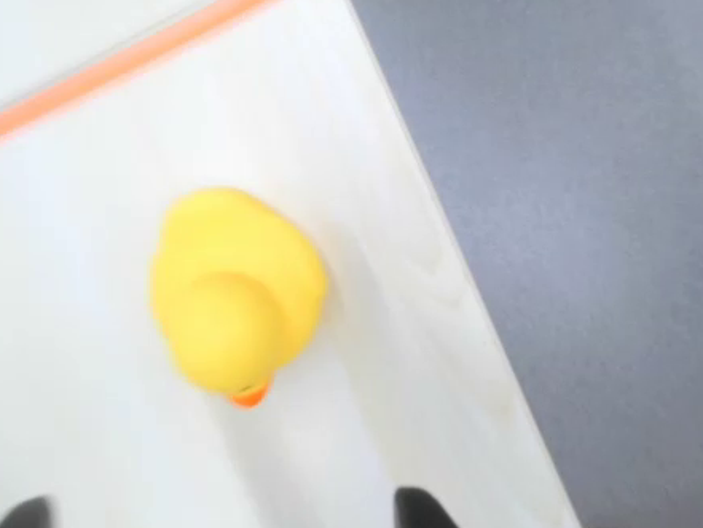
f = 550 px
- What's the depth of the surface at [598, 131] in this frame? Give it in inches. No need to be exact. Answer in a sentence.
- Seen from the camera, the surface at [598, 131] lies at a depth of 31 in.
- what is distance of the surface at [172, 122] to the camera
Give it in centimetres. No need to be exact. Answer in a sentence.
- In camera coordinates, the surface at [172, 122] has a depth of 22 cm.
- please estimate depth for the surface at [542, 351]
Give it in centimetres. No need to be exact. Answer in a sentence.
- The camera sees the surface at [542, 351] at a depth of 74 cm.
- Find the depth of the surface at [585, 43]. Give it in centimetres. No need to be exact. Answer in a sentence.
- From the lens, the surface at [585, 43] is about 82 cm away.
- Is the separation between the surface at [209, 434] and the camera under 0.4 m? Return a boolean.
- true
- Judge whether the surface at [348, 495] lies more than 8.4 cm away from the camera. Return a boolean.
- true
